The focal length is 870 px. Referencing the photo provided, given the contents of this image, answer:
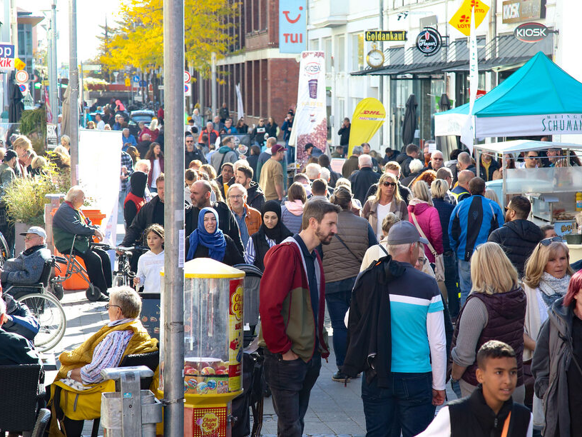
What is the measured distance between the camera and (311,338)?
5.82 meters

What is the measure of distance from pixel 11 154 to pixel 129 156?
4.75 metres

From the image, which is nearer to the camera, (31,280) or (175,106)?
(175,106)

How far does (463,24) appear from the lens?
60.0 feet

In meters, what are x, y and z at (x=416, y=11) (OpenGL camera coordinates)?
(4.09, 6.77, -28.19)

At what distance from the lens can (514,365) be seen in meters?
4.21

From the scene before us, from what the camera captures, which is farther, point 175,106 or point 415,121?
point 415,121

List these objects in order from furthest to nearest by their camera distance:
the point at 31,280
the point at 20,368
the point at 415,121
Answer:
the point at 415,121, the point at 31,280, the point at 20,368

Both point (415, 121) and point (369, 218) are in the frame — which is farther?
point (415, 121)

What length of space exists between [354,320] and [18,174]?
436 inches

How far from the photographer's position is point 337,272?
28.1ft

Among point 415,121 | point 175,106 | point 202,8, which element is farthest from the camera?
point 202,8

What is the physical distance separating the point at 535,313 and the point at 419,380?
4.50 feet

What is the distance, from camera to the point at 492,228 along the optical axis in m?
10.0

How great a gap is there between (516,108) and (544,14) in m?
8.11

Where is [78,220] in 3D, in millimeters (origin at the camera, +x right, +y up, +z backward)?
(-2873, -34, -11799)

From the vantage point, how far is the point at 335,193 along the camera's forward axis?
29.4ft

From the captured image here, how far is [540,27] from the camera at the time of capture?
1706 cm

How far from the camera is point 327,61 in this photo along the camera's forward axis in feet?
126

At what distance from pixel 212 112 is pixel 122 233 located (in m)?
37.9

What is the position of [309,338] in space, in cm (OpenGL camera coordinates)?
(12, -81, -581)

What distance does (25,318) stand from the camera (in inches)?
285

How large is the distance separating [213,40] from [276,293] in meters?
44.2
